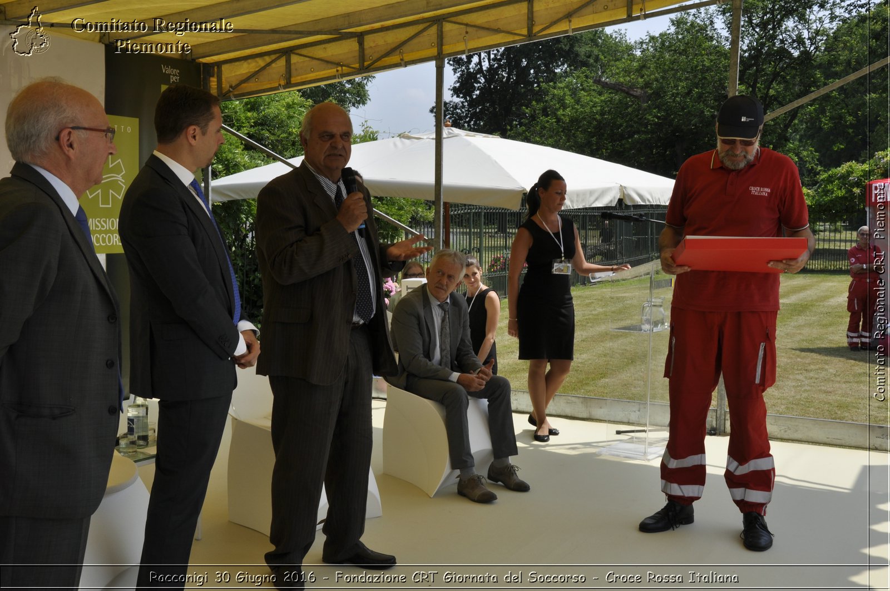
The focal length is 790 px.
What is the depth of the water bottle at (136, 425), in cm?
412.9
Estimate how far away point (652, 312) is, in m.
5.199
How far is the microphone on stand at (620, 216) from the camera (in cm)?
466.0
